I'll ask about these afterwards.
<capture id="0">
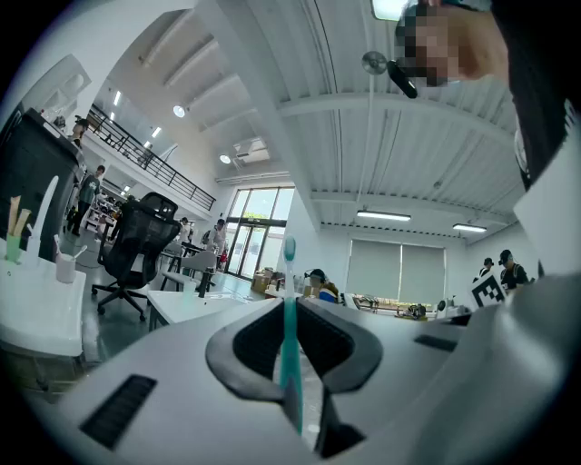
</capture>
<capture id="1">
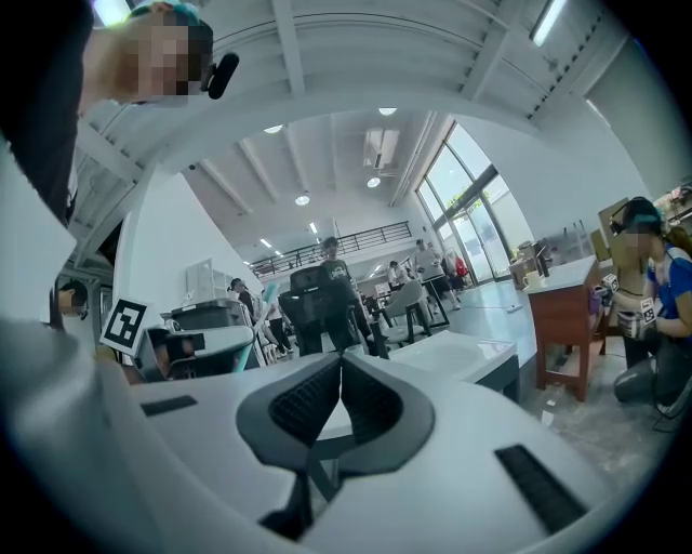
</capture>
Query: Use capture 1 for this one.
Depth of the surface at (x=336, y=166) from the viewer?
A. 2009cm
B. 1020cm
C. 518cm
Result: C. 518cm
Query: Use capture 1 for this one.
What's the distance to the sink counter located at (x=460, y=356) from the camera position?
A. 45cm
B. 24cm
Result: A. 45cm
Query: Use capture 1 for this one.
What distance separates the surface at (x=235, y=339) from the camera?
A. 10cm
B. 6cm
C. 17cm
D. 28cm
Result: C. 17cm
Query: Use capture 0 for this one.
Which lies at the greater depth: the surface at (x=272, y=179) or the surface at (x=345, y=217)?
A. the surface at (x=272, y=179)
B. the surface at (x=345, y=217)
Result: A. the surface at (x=272, y=179)
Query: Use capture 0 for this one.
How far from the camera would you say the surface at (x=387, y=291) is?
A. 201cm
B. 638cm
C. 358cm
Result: C. 358cm
